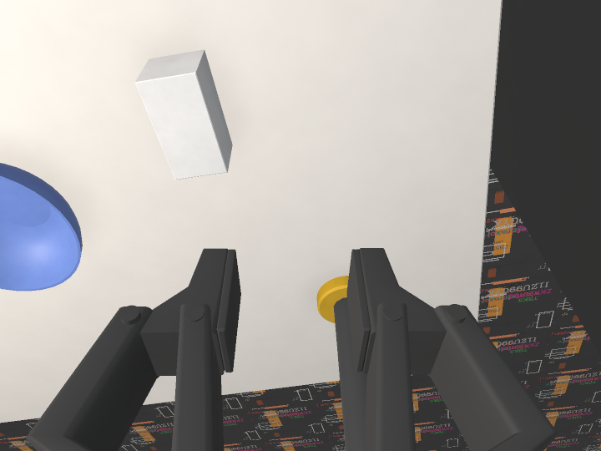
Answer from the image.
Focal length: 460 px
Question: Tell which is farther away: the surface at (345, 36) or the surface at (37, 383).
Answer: The surface at (37, 383).

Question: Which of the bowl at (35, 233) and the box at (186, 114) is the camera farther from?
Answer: The bowl.

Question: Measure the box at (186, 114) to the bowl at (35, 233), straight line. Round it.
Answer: 30 cm.

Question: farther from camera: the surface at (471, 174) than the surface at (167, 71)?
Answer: Yes.

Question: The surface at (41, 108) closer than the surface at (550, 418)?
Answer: Yes.

